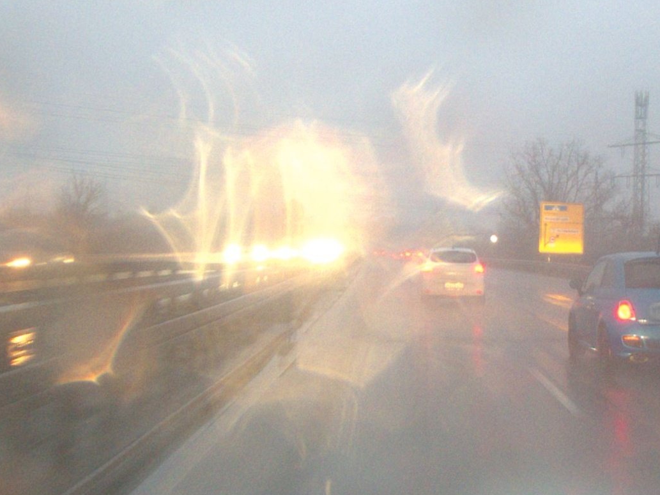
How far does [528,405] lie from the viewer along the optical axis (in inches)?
2738

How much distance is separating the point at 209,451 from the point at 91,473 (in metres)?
1.11

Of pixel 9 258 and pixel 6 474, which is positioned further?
pixel 9 258

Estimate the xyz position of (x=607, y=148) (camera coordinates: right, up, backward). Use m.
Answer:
(18.83, 6.42, -68.80)

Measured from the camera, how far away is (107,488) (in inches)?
257

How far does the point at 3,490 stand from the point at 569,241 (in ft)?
217

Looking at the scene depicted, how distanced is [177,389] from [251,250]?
4245 cm

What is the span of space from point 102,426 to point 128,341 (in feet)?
6.73

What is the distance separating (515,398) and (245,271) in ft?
83.5

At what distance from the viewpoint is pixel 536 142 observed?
6978 centimetres

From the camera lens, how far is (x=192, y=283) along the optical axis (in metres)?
21.8

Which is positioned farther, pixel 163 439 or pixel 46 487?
pixel 163 439

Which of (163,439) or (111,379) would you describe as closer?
(163,439)

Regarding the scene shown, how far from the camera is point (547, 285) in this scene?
229ft

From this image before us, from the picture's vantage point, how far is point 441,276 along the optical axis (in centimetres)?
2599

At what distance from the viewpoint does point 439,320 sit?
84.9ft

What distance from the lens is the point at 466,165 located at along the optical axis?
70642 millimetres

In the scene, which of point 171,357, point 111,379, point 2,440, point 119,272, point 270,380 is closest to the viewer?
point 2,440

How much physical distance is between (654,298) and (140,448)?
6.32 m

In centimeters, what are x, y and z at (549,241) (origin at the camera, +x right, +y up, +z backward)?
(1506, 41, -6979)

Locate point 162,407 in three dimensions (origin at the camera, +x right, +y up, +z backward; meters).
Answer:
(-1.46, -1.34, -9.28)

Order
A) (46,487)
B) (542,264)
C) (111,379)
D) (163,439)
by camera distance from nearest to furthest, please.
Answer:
(46,487)
(163,439)
(111,379)
(542,264)

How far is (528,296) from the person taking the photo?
7011 cm
